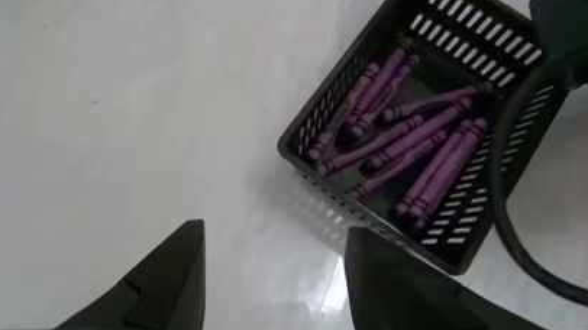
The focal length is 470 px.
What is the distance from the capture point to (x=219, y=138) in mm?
302

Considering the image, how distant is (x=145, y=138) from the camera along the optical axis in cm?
29.4

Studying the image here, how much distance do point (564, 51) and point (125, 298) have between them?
24.4 centimetres

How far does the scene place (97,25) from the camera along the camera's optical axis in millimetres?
309

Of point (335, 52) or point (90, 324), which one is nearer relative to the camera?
point (90, 324)

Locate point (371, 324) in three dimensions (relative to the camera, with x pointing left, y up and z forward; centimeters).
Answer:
(-1.4, -3.0, 9.1)

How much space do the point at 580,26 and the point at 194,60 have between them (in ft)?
0.702

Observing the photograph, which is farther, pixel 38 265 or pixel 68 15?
pixel 68 15

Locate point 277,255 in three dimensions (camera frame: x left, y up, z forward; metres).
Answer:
(0.011, -0.055, 0.288)

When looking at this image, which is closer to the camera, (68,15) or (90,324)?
(90,324)

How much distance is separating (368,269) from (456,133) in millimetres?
249

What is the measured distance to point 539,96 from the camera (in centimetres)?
29.8

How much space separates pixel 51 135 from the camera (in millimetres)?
284

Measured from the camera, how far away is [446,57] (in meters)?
0.339

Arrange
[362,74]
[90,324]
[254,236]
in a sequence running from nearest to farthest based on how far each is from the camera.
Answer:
[90,324] < [254,236] < [362,74]

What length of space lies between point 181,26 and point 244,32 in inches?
1.71

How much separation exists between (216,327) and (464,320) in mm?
227

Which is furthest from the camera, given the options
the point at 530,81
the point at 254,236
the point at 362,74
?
the point at 362,74

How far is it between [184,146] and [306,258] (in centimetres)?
10.3

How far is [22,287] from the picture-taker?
10.11 inches

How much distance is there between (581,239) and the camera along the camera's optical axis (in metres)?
0.325

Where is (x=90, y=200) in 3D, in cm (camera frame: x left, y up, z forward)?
(12.6, -2.2, 27.7)

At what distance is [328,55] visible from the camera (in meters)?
0.331
